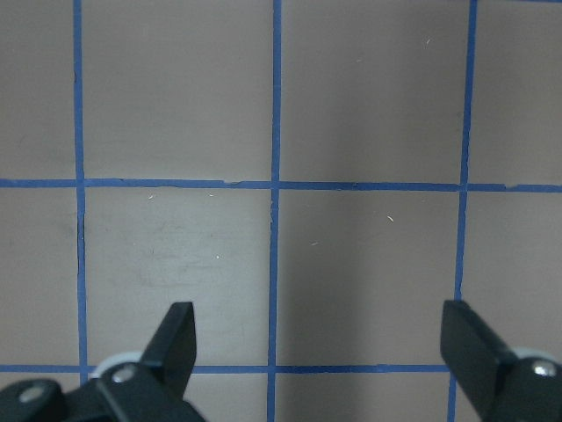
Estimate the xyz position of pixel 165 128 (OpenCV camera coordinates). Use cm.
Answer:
(-14.9, -9.8, 49.7)

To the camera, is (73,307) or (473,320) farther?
(73,307)

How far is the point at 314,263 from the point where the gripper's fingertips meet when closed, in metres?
0.360

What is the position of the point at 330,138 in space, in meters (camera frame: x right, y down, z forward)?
(0.052, -0.088, 0.507)

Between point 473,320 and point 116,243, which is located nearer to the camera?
point 473,320

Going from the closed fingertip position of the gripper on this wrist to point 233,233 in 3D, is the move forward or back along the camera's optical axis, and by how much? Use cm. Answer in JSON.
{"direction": "forward", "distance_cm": 35.1}

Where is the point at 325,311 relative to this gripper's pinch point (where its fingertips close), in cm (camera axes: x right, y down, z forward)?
(3.6, 9.1, 36.4)

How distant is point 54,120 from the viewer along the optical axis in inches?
19.33

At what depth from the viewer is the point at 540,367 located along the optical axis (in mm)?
98

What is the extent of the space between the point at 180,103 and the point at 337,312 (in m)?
0.325

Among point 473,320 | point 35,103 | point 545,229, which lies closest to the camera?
point 473,320

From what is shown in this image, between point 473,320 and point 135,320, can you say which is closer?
point 473,320

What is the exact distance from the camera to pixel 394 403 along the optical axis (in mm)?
538

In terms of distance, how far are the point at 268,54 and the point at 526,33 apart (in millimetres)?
322

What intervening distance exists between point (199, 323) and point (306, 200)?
20.5cm

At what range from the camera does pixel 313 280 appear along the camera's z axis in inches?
20.45

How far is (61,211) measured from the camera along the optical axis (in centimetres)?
50.0

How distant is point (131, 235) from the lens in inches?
19.90

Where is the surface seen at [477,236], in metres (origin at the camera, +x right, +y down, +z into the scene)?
(0.242, 0.035, 0.525)

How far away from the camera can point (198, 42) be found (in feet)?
1.612

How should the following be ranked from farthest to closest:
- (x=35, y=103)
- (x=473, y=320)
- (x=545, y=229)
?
(x=545, y=229), (x=35, y=103), (x=473, y=320)

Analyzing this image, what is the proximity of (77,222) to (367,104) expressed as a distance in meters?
0.384

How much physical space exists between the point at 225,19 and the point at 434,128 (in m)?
0.287

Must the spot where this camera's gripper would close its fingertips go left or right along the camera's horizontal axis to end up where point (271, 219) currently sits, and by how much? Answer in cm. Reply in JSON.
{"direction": "left", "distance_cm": 3.2}

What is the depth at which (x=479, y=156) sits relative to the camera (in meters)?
0.517

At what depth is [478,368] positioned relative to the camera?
0.116 m

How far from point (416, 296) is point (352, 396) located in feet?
0.509
